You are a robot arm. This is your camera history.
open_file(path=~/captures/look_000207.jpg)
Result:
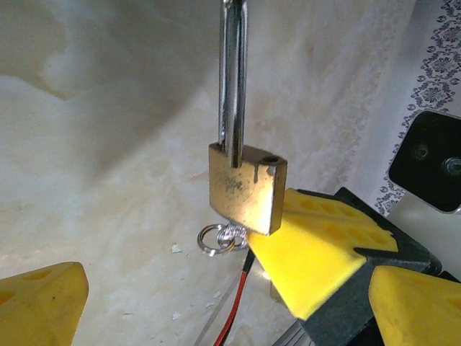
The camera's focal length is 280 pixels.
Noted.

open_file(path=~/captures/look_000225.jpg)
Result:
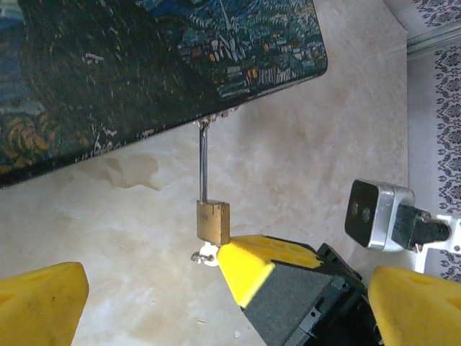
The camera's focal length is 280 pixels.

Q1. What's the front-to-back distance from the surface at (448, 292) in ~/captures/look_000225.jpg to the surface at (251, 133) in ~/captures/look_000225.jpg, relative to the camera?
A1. 219 mm.

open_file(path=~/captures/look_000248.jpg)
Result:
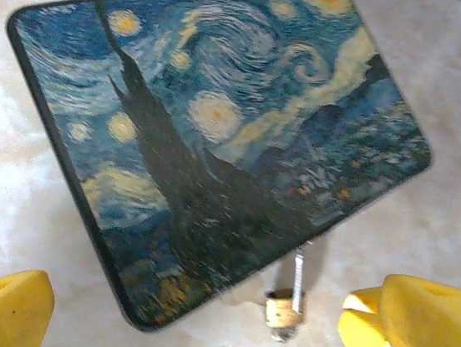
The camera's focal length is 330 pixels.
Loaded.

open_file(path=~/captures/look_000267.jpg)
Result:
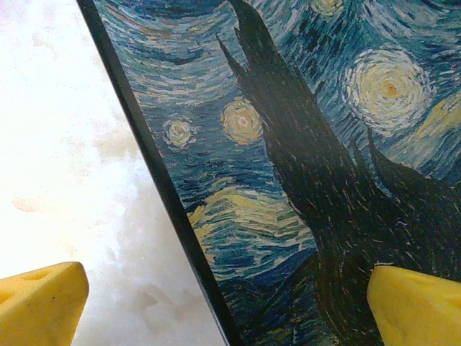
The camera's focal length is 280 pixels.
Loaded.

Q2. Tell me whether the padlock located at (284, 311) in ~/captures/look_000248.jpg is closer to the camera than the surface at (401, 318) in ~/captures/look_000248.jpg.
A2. No.

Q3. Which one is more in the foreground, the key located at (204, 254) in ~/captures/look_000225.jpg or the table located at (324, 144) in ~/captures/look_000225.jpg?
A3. The key.

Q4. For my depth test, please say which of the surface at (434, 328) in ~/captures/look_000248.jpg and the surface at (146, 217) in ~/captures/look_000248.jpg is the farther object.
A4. The surface at (146, 217) in ~/captures/look_000248.jpg.

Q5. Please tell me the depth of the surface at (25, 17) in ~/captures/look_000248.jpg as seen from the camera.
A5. 162 mm.

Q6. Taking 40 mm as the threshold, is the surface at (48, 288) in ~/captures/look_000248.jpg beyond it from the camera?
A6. Yes.

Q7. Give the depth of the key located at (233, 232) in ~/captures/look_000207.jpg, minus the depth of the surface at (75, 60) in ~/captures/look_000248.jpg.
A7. -57 mm.

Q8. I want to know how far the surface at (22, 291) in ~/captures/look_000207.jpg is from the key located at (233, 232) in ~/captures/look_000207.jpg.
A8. 67 mm.

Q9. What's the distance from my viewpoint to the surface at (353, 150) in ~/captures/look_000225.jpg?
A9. 438 mm.

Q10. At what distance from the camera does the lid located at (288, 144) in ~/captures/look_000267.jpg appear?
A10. 96 mm.

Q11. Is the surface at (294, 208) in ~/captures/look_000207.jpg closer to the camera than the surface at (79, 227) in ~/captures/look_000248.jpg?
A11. Yes.

